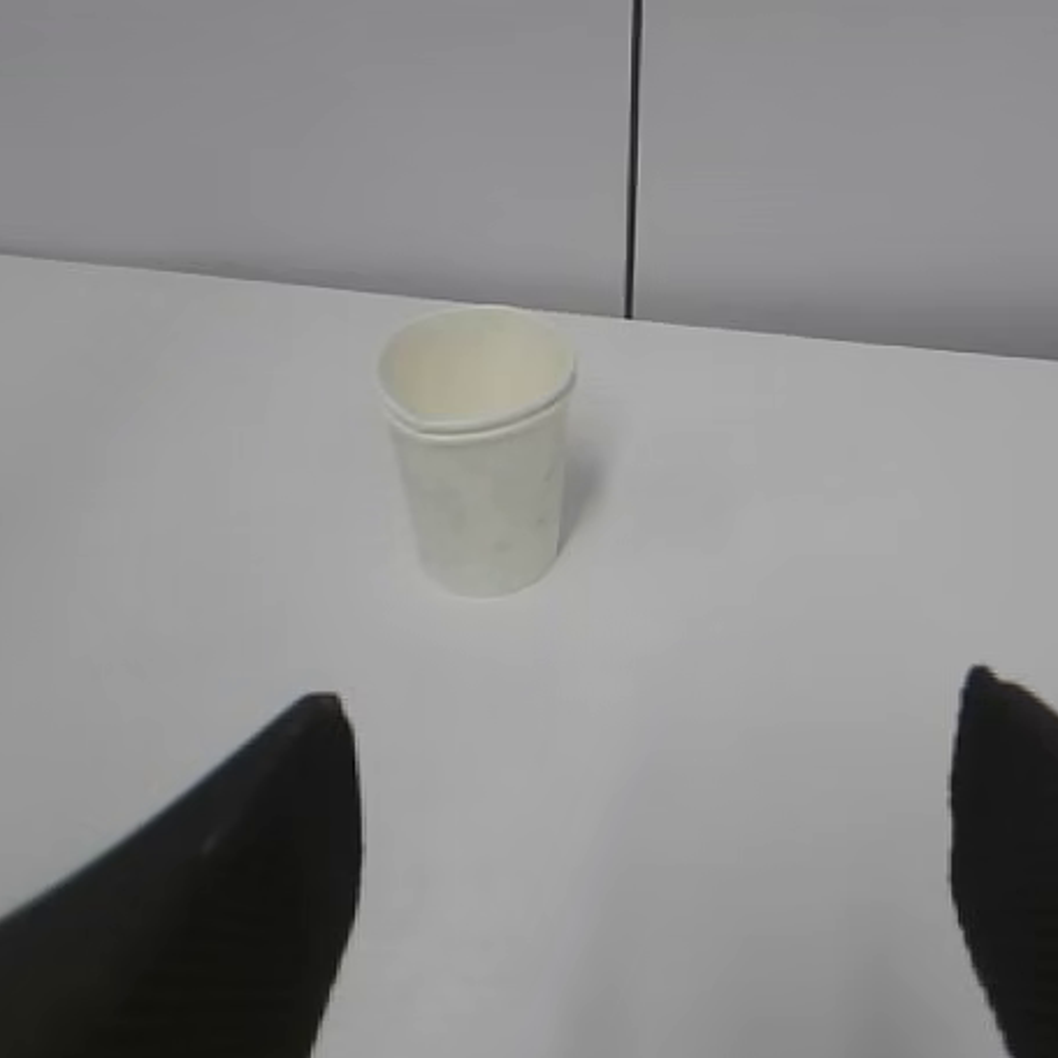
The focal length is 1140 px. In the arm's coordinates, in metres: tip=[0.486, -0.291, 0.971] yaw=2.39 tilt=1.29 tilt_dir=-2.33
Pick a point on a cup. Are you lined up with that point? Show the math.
Cup: at (481, 453)
Going straight down, the gripper lands: below the image
Error right in the image ≈ -0.047 m
Error up in the image ≈ 0.224 m
Image right, in the arm's axes = (cos(yaw), sin(yaw)) = (cos(2.39), sin(2.39)) = (-0.731, 0.683)
Image up, in the arm's axes = (-sin(yaw), cos(yaw)) = (-0.683, -0.731)
Move = error right × image right + error up × image up = -0.047 × (-0.731, 0.683) + 0.224 × (-0.683, -0.731) = (-0.119, -0.196) m
Goal = tip + move = (0.486, -0.291) + (-0.119, -0.196) = (0.367, -0.487) m
Length of the move = √((-0.119)² + (-0.196)²) = 0.229 m
Lined up (within 0.02 m)? 0.229 ≥ 0.02, so no
